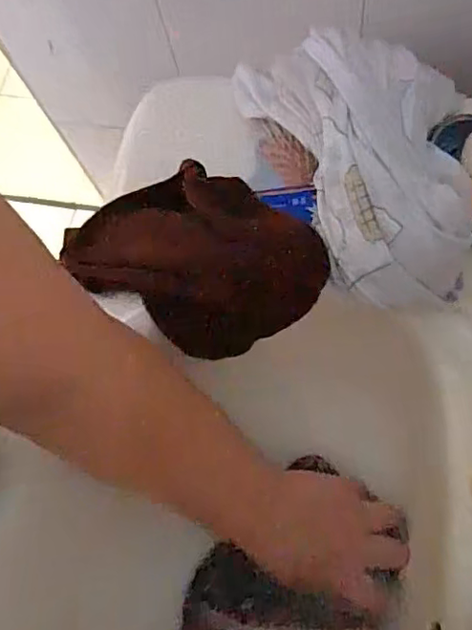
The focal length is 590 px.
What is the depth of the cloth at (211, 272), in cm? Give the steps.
Edge pixels: (112, 202), (298, 321)
Real size ≈ 15.6 cm
Apparent size = sqrt((298 - 112)^2 + (321 - 202)^2) = 221 px
Distance = focal length * real size / apparent size = 590 * 15.6 / 221 = 41.6 cm
